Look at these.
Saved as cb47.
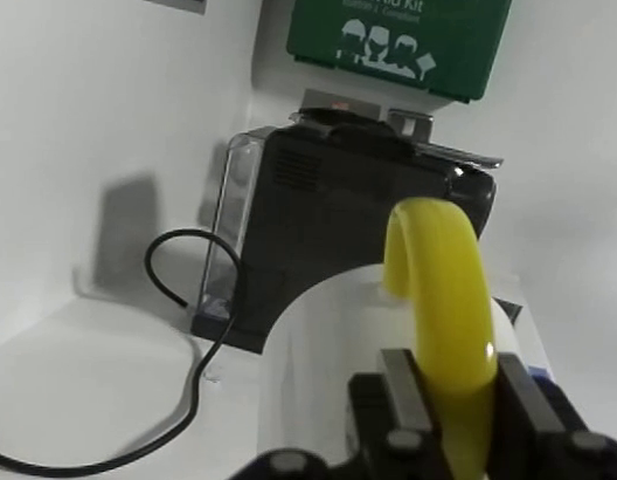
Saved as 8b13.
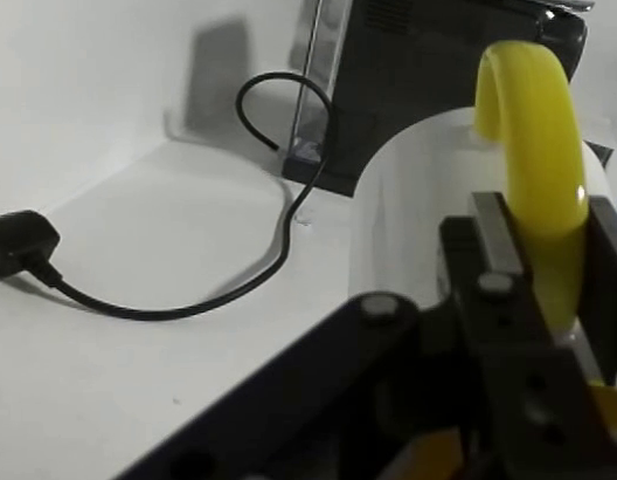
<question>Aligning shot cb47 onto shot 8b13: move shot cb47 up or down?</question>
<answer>up</answer>
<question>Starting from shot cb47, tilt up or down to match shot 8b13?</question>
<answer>down</answer>
